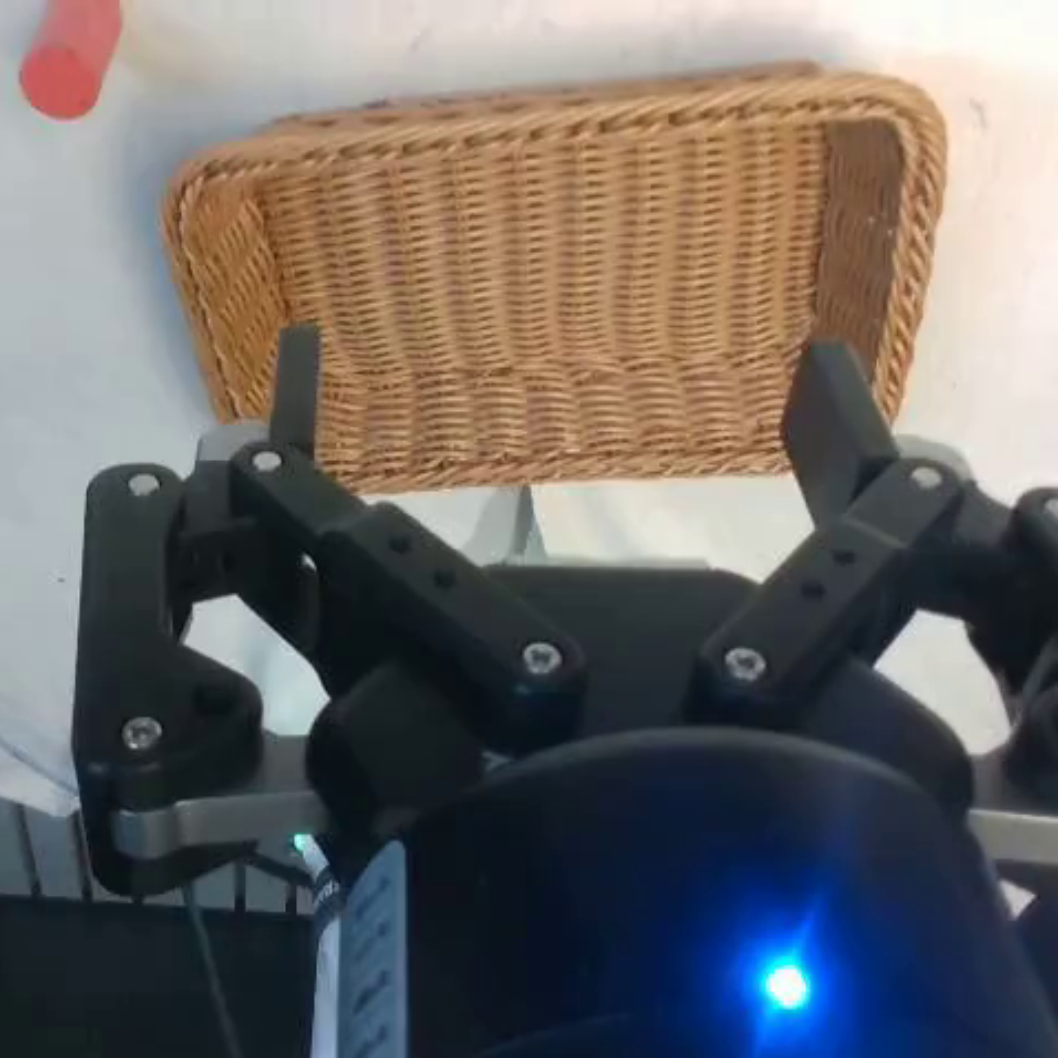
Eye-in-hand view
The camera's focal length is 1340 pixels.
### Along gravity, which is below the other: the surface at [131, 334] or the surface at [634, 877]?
surface at [131, 334]

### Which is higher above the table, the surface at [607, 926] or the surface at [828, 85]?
surface at [607, 926]

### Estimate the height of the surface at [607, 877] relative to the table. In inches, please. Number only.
18.1

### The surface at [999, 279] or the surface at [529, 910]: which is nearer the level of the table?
surface at [999, 279]

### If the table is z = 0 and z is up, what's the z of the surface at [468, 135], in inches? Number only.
2.4

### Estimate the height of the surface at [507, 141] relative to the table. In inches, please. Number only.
2.4

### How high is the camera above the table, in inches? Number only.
20.3

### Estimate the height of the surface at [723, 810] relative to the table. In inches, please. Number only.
17.9

